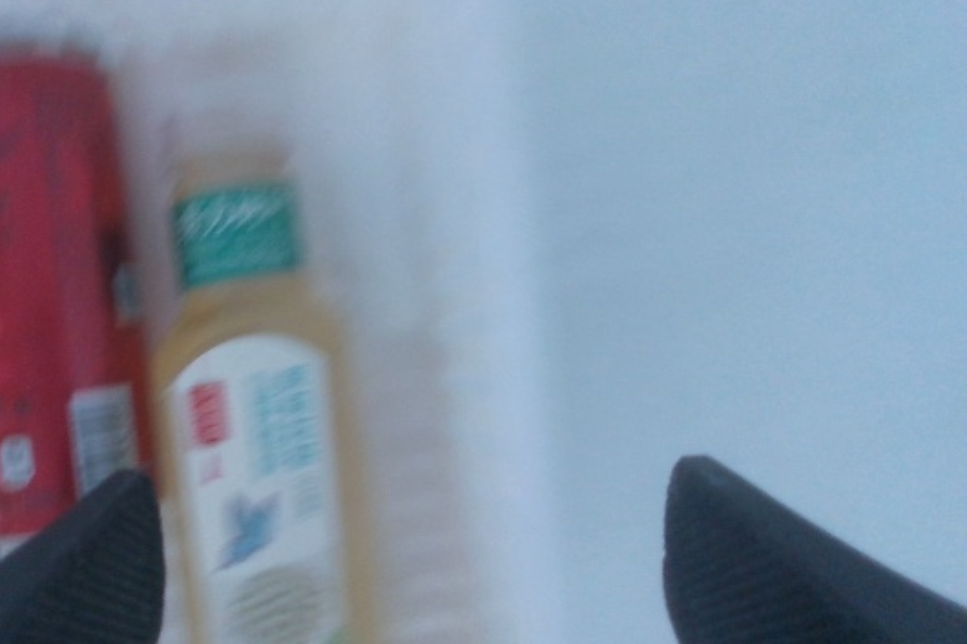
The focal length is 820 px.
Estimate the left/right move needed to align the gripper with the can. Answer in m. Positive means left. -> 0.106
Moving forward 0.04 m along where it's aimed, does the hand stay short of the yellow juice bottle? Return a boolean. -> true
For this image, determine the depth of the can. Answer in m. -> 0.244
How should I move, left or right, to get my gripper in line with the yellow juice bottle? -> left
